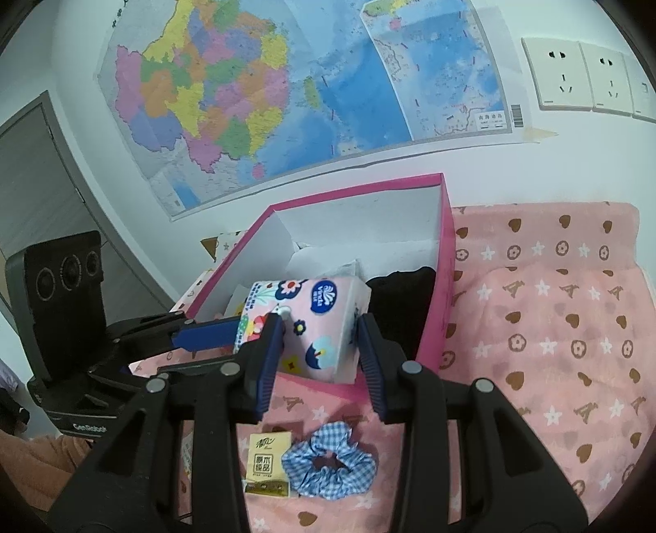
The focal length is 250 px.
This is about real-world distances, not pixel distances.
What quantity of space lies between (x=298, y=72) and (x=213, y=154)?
0.857ft

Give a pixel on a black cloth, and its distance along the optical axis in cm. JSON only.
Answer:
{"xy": [406, 295], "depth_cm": 22.8}

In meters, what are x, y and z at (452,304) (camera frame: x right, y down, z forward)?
(0.153, 0.054, 0.256)

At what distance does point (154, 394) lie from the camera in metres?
0.06

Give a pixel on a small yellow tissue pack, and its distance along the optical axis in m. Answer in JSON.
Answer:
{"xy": [266, 458], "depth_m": 0.183}

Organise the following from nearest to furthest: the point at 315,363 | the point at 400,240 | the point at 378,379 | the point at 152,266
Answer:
the point at 378,379 < the point at 315,363 < the point at 400,240 < the point at 152,266

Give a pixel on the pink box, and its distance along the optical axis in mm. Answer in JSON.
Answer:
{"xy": [357, 188], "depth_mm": 331}

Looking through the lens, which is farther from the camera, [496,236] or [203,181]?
[203,181]

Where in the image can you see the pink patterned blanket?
[552, 328]

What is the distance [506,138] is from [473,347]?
24.1 cm

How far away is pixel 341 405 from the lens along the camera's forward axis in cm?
22.9

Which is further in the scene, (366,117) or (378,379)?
(366,117)

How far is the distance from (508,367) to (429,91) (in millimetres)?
303

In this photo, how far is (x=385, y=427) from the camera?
191 mm

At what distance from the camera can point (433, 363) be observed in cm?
17.8

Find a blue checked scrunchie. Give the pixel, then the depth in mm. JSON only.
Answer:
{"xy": [357, 467], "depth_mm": 154}

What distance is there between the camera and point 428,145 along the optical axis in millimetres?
273

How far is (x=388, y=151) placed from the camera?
30.4cm

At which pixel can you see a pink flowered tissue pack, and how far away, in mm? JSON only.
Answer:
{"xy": [310, 312], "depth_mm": 120}

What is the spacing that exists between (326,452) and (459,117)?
0.38 m

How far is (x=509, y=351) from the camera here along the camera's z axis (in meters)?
0.18

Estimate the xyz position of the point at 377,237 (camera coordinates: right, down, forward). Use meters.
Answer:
(0.092, -0.030, 0.380)

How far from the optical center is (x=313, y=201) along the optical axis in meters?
0.38
